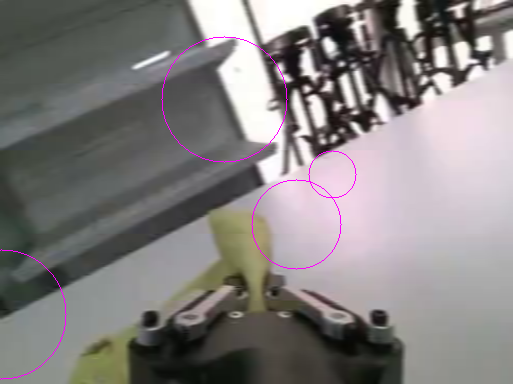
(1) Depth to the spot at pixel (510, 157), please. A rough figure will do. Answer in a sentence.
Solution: It's about 40 centimetres away.
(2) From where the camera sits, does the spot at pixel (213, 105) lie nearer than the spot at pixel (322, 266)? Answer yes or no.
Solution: No
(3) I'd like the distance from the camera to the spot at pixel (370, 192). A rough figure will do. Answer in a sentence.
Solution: Its depth is about 45 centimetres.
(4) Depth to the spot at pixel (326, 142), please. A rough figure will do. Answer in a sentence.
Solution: Its depth is about 135 centimetres.
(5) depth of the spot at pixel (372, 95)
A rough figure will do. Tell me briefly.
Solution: Roughly 167 centimetres from the viewpoint.
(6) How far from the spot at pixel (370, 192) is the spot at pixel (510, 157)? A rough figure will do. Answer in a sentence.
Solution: It's about 15 centimetres.
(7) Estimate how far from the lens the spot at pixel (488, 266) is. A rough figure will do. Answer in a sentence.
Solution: It's roughly 26 centimetres from the lens.
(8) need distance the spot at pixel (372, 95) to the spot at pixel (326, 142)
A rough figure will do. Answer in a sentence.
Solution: I get 50 centimetres.
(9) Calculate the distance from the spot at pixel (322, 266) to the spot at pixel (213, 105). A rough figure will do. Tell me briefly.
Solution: 121 centimetres
